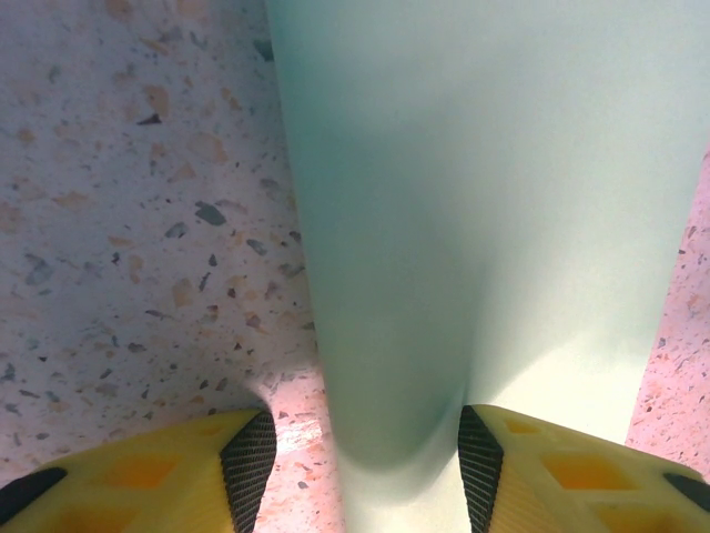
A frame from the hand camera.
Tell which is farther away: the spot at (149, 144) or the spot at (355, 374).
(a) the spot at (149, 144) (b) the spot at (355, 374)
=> b
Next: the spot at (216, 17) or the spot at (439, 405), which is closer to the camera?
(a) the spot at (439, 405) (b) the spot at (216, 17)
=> b
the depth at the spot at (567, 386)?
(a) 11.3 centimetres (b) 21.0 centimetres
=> a
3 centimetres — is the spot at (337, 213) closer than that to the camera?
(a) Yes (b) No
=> b
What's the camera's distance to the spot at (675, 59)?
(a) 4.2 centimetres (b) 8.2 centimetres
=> b
